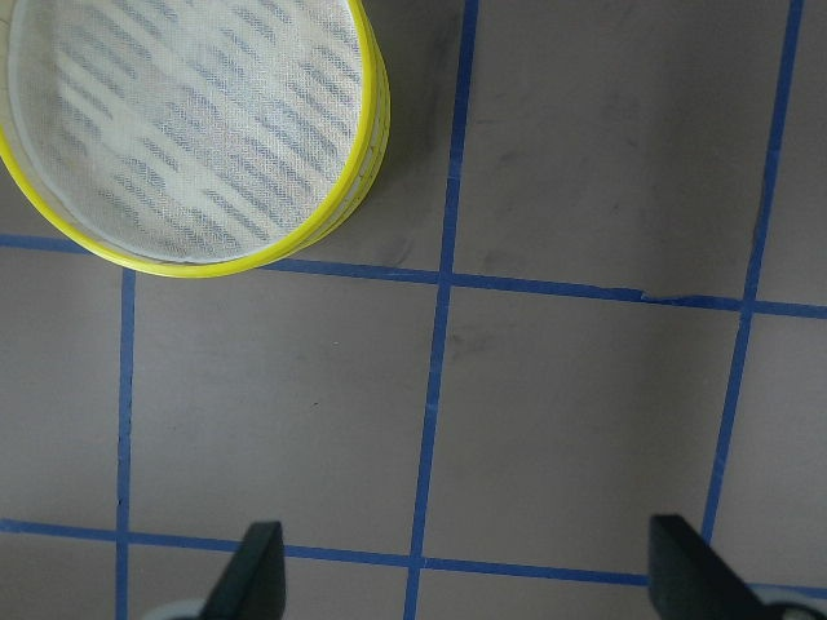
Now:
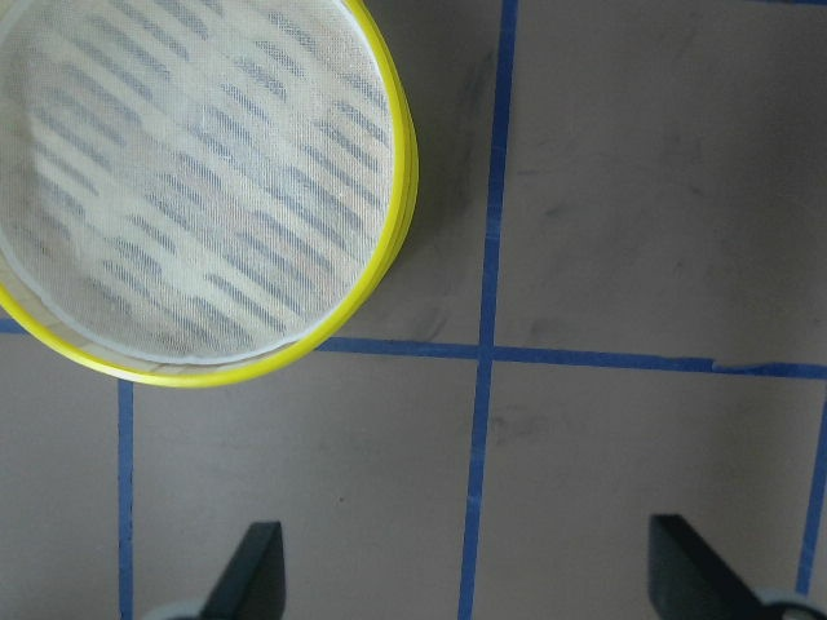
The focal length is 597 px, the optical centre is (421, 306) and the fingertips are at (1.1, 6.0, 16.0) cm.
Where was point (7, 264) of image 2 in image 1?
[35, 171]
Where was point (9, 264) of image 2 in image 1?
[37, 171]
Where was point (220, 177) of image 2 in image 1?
[217, 107]
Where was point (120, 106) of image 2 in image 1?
[134, 43]
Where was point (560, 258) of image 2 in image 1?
[512, 198]
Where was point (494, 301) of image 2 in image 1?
[453, 234]
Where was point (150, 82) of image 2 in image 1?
[160, 23]
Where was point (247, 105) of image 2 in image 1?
[242, 46]
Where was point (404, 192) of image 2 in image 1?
[370, 123]
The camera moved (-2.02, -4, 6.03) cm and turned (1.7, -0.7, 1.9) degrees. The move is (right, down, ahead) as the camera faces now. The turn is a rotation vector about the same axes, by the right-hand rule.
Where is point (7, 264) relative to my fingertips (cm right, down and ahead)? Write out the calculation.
In image 1: (35, 171)
Lens distortion: small
Corrected for the turn = (35, 171) rotated by (-1.7, 0.7, -1.9) degrees = (44, 203)
Parallax in y = 203 - 264 = -61 px
Pixels from centre = 203 - 306 = -103 px
Depth = (focal length * move down - pixels from centre * move ahead) / parallax = (597 * (-4) - (-103) * 6.03) / (-61) = (-2388 - (-621.09)) / (-61) = -1766.91 / (-61) = 29.0 cm
Right of the camera = (x - centre x) * depth / focal length = (7 - 421) * 29.0 / 597 = -20.1 cm
Down from the camera = (y - centre y) * depth / focal length = (264 - 306) * 29.0 / 597 = -2.0 cm
From the fingertips = (right, down, depth) - fingertips = (-20.1, -2.0, 29.0) - (1.1, 6.0, 16.0) = (-21.2, -8.0, 13.0) cm
If I closed now, would that point be between the fingertips? no
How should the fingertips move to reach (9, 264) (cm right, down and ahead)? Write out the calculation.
In image 1: (37, 171)
Lens distortion: small
Corrected for the turn = (37, 171) rotated by (-1.7, 0.7, -1.9) degrees = (46, 203)
Parallax in y = 203 - 264 = -61 px
Pixels from centre = 203 - 306 = -103 px
Depth = (focal length * move down - pixels from centre * move ahead) / parallax = (597 * (-4) - (-103) * 6.03) / (-61) = (-2388 - (-621.09)) / (-61) = -1766.91 / (-61) = 29.0 cm
Right of the camera = (x - centre x) * depth / focal length = (9 - 421) * 29.0 / 597 = -20.0 cm
Down from the camera = (y - centre y) * depth / focal length = (264 - 306) * 29.0 / 597 = -2.0 cm
From the fingertips = (right, down, depth) - fingertips = (-20.0, -2.0, 29.0) - (1.1, 6.0, 16.0) = (-21.1, -8.0, 13.0) cm
If I closed now, would that point be between the fingertips? no
